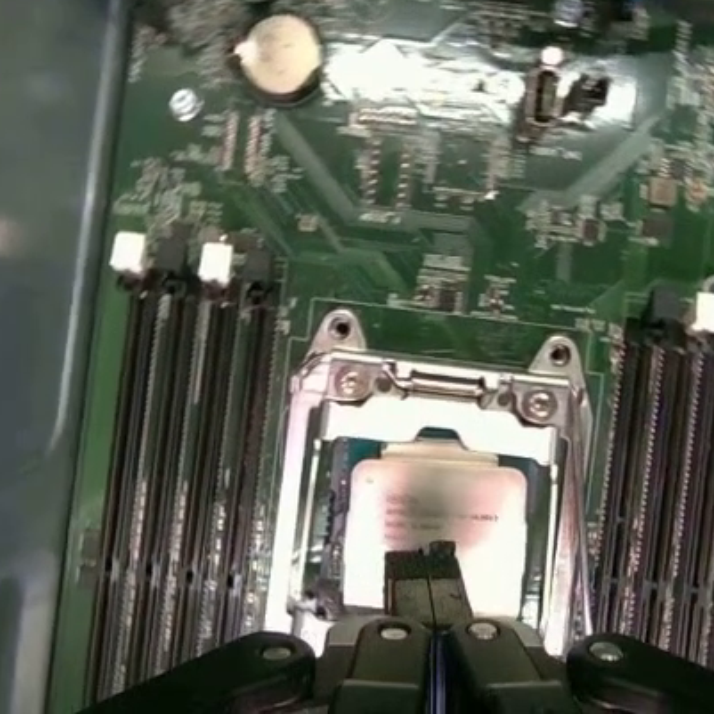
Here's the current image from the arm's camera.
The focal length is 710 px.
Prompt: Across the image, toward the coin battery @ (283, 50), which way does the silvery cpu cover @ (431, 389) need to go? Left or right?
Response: Left

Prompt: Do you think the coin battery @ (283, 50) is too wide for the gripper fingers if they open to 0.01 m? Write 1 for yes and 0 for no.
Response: 1

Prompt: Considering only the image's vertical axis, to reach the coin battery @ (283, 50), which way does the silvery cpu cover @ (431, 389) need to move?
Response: Up

